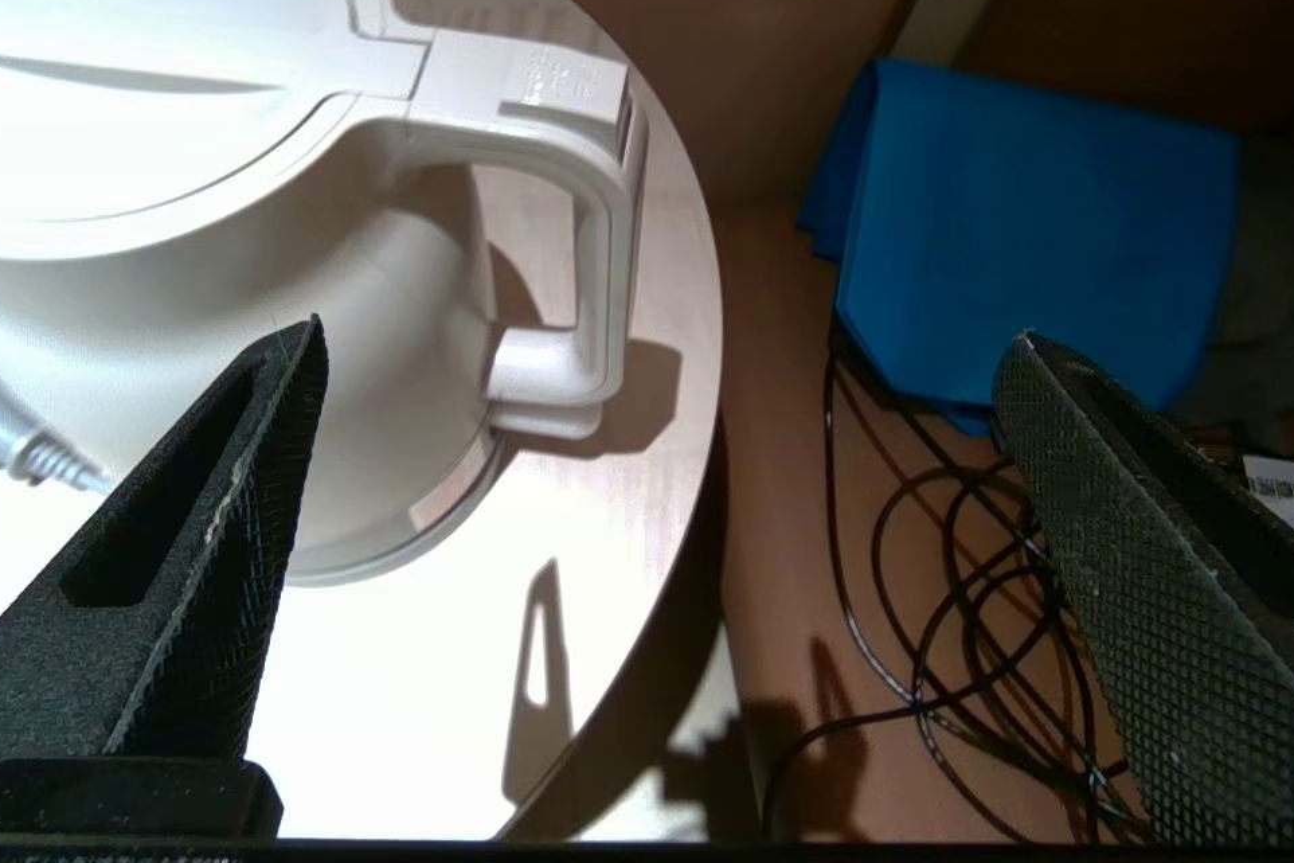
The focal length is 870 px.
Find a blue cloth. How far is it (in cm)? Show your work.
Pixel: (1017, 209)
Endpoints: (801, 214), (1214, 306)
Apparent size = sqrt((1214 - 801)**2 + (306 - 214)**2) = 423 px
True size ~ 32.0 cm
Distance = focal length * true size / apparent size = 870 * 32.0 / 423 = 65.8 cm
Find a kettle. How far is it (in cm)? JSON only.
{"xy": [152, 114], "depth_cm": 16.2}
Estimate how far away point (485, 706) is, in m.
0.288
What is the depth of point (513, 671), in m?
0.294
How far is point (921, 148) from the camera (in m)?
0.611
